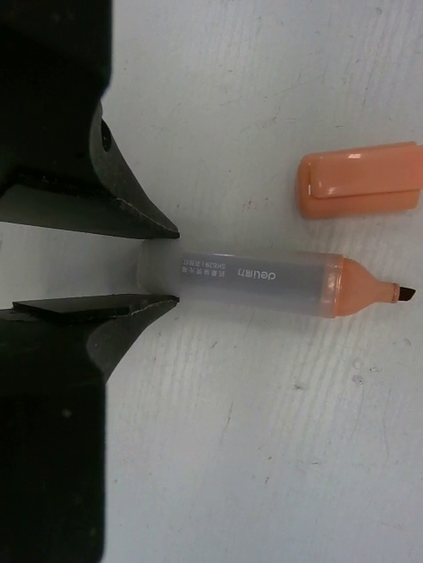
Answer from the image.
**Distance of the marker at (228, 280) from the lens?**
12.9 centimetres

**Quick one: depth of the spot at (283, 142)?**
14.0 centimetres

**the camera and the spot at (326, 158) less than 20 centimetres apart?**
yes

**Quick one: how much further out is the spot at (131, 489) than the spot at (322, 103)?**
2.1 centimetres

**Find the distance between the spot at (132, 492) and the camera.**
15.6 centimetres

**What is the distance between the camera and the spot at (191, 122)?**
14.9 centimetres

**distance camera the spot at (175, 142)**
15.1 centimetres

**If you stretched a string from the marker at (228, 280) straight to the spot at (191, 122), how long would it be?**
7.3 centimetres

